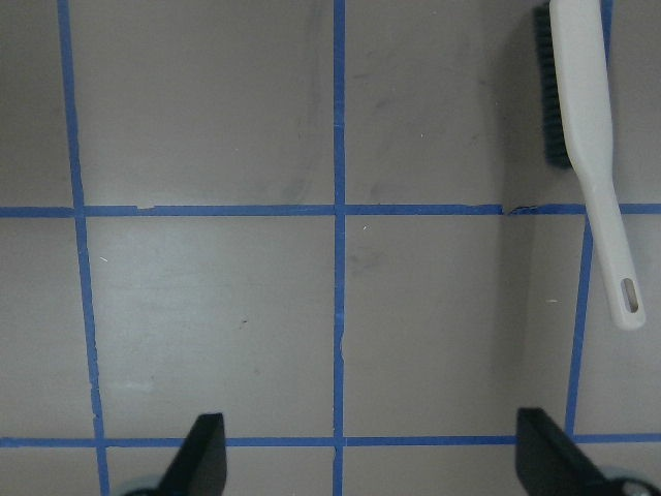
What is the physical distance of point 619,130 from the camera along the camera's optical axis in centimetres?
44.1

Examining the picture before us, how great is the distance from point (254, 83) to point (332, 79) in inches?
2.75

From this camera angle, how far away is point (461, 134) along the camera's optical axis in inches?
17.33

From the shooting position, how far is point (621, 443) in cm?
49.9

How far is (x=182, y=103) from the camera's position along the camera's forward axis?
1.418ft

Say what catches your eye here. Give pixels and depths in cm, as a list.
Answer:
- brush [590, 125]: 38.9 cm

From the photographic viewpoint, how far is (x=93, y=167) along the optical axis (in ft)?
1.447

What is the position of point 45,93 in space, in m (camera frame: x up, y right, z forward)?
(0.136, -0.262, 0.428)

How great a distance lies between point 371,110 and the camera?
1.429 feet

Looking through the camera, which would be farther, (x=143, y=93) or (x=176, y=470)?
(x=143, y=93)

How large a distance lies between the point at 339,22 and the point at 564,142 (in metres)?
0.233

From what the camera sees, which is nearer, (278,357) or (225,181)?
(225,181)

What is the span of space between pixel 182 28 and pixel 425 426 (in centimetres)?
44.7

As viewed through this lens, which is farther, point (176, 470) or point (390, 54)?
point (390, 54)

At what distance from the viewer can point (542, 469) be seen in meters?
0.127

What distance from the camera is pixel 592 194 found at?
1.290 feet

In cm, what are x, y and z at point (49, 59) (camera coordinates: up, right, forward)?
(16.5, -25.6, 42.3)

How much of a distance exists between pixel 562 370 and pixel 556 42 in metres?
0.311
